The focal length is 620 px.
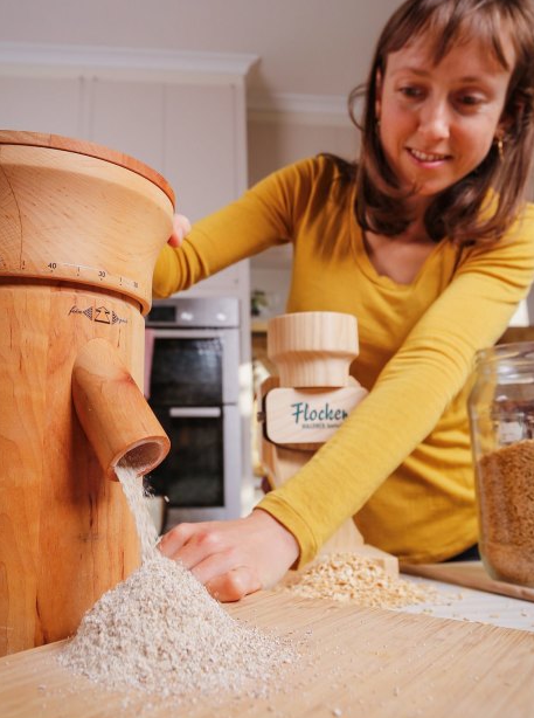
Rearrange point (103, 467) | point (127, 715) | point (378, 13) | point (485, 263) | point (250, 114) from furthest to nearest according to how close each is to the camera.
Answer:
point (250, 114), point (378, 13), point (485, 263), point (103, 467), point (127, 715)

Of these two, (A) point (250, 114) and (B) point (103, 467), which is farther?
(A) point (250, 114)

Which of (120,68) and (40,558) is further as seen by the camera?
(120,68)

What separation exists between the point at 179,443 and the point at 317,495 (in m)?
1.79

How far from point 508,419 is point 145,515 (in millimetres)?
420

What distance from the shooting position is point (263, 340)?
111 inches

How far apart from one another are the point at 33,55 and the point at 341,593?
2856mm

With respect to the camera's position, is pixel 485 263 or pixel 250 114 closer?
pixel 485 263

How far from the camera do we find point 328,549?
0.64 m

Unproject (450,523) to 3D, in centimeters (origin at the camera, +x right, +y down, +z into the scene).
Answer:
(27, 24, 92)

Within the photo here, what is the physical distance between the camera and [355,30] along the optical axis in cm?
259

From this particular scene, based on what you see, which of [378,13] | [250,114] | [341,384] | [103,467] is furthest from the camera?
[250,114]

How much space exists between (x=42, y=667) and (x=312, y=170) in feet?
2.87

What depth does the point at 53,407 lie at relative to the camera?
1.07 ft

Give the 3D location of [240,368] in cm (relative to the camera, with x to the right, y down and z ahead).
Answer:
(-11, 4, 245)

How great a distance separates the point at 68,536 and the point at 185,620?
0.25 ft

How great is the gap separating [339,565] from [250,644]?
264 millimetres

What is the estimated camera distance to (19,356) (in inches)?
12.8

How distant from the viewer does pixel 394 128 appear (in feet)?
2.79

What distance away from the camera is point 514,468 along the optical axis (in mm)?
586

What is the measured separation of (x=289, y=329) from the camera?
24.1 inches

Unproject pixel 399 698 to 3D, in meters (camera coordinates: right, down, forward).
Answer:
(0.06, 0.15, 0.27)

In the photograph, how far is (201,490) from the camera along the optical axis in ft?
7.45
